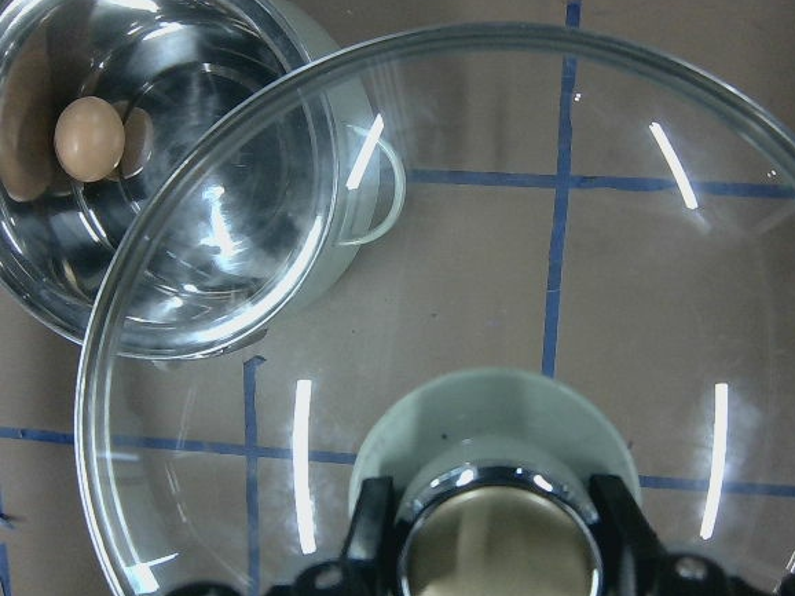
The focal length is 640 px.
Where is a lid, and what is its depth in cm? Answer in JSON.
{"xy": [615, 230], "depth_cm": 48.9}
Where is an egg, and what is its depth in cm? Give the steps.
Pixel: (90, 131)
Opposite edges: (89, 97), (89, 181)
Size in the image = 181 − 97 = 84 px
Actual size ≈ 5.6 cm
Distance from the camera = focal length × actual size / size in the image = 640 × 5.6 / 84 = 42.7 cm
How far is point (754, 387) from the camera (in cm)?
50.2
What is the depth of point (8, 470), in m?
0.570
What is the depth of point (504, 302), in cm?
50.6
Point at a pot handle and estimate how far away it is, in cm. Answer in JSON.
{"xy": [380, 230], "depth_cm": 38.3}
